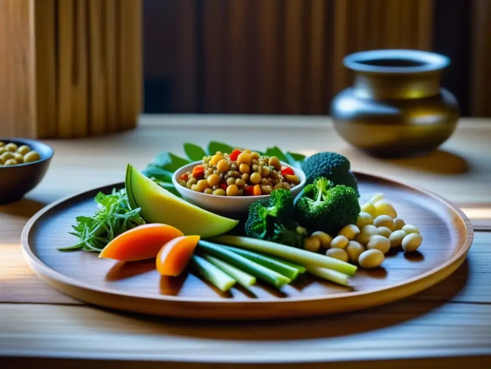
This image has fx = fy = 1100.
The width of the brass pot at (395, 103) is 5.4 inches.
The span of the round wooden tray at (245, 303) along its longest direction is 12.6 inches.
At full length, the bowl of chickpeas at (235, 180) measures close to 4.3 inches.
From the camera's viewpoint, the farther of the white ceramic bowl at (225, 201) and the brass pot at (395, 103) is the brass pot.
